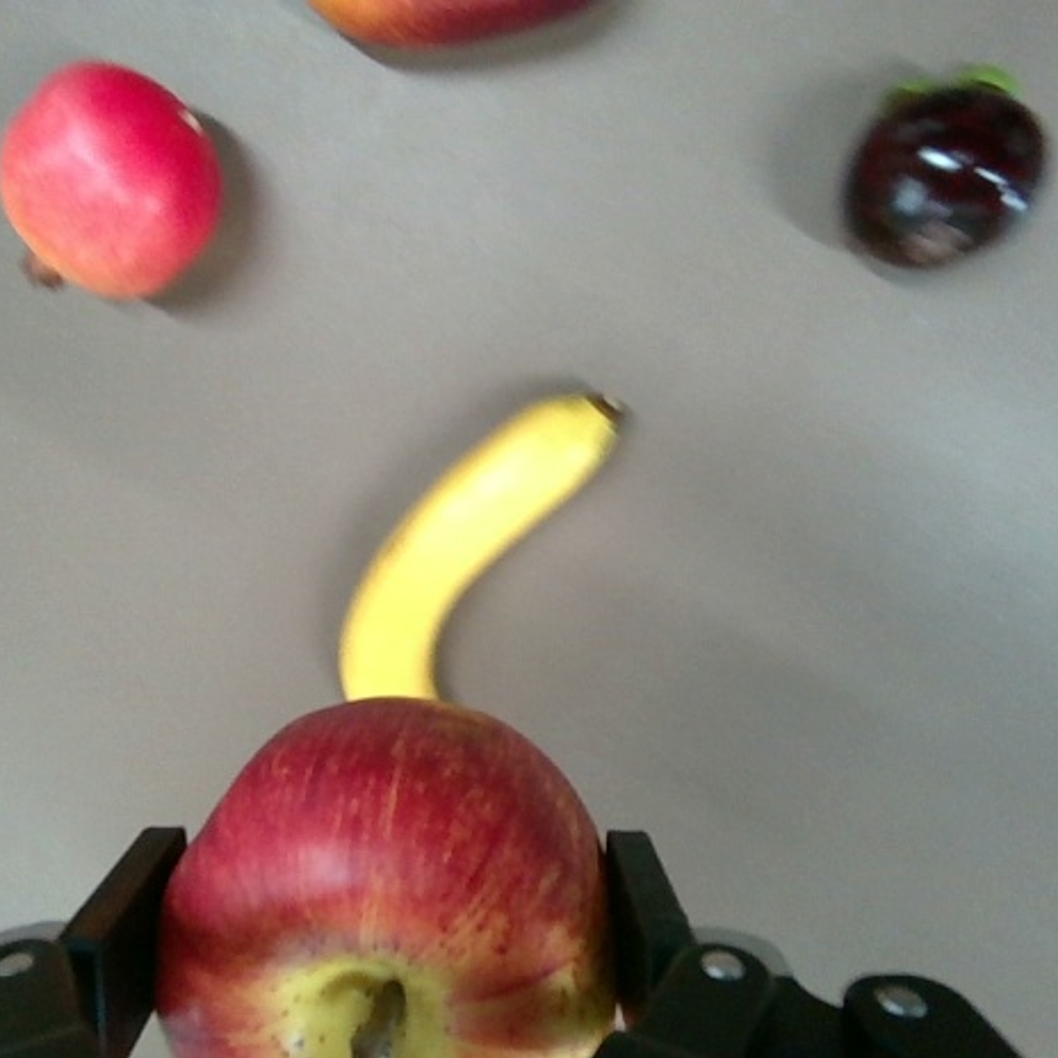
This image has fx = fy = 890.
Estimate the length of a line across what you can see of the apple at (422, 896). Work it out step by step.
Physical size ≈ 6.5 cm
Opposite edges: (165, 896), (605, 896)
Apparent size = 605 − 165 = 440 px
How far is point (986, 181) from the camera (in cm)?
28.4
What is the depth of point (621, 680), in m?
0.404
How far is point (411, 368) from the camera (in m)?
0.374
